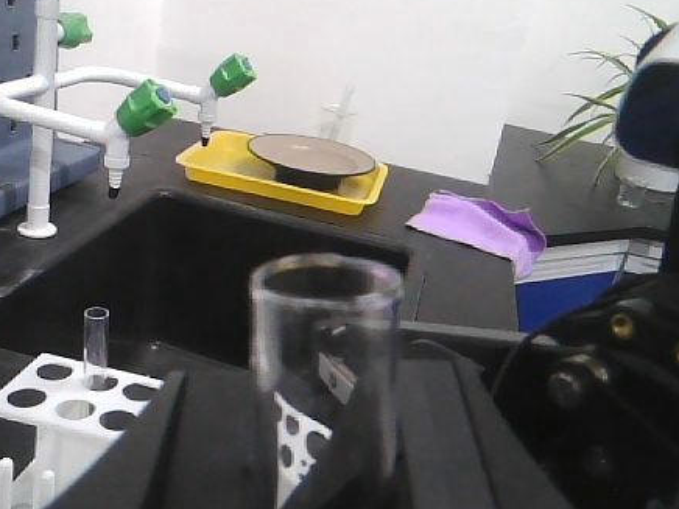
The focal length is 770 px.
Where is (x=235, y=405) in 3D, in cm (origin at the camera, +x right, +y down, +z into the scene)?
(-1.4, 2.1, 10.8)

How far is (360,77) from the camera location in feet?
4.68

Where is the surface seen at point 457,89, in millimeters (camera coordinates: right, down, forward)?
(215, -301, 1398)

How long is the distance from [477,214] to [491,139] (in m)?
0.25

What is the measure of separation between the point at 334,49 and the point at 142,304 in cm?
61.0

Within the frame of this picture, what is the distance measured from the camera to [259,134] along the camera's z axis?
137.1cm

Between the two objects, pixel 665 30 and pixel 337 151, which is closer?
pixel 665 30

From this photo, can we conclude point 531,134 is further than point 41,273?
Yes

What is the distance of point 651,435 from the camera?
0.15 meters

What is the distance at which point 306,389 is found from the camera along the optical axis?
0.10 meters

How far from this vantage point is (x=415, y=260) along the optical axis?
106.6 centimetres

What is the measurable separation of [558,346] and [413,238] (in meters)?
0.98

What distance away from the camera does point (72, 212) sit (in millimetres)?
1009

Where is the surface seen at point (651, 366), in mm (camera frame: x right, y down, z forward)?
(56, 20, 142)

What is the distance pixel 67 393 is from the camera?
1.617 ft

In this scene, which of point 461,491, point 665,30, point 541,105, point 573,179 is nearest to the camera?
point 461,491

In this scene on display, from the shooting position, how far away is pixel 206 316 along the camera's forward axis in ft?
3.92

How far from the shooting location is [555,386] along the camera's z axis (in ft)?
0.55

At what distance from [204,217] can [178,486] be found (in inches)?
42.08

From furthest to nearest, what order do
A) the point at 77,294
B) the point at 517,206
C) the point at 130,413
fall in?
1. the point at 517,206
2. the point at 77,294
3. the point at 130,413

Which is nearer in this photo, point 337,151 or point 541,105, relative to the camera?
point 337,151

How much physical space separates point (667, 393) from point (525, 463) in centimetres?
5.8

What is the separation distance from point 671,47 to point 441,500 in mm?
115
